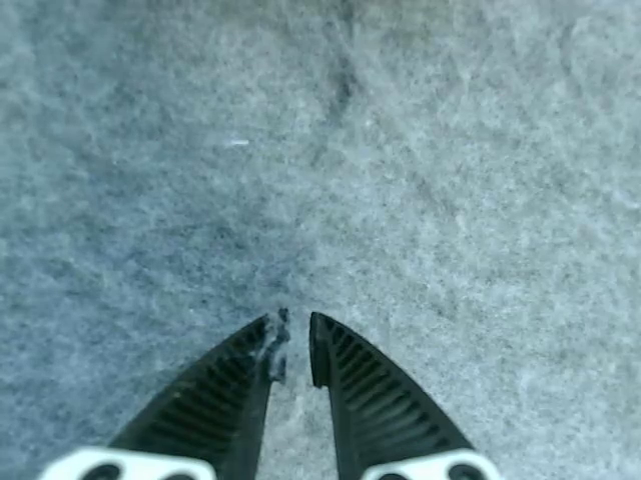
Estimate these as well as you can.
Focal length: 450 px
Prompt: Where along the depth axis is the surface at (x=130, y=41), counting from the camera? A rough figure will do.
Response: 128 mm

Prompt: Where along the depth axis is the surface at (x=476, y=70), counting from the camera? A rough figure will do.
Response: 145 mm

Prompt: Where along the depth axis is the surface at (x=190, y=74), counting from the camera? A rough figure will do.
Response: 131 mm

